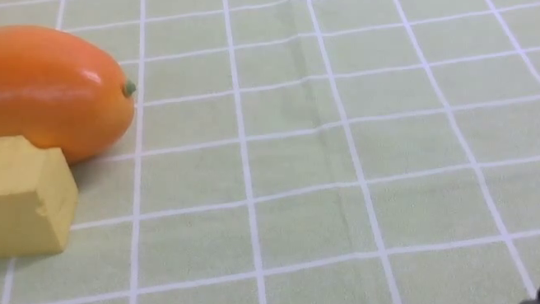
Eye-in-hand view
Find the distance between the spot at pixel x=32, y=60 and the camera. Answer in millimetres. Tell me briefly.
The depth is 298 millimetres.

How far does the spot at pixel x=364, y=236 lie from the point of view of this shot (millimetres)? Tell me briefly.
About 289 millimetres.

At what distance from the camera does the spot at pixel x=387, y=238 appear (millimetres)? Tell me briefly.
The camera is 287 millimetres from the spot at pixel x=387, y=238.

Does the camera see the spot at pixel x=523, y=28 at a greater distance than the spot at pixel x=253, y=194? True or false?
True.

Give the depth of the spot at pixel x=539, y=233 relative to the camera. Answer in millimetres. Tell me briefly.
Roughly 280 millimetres.

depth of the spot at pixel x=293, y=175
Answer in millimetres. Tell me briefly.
Estimated at 318 millimetres.

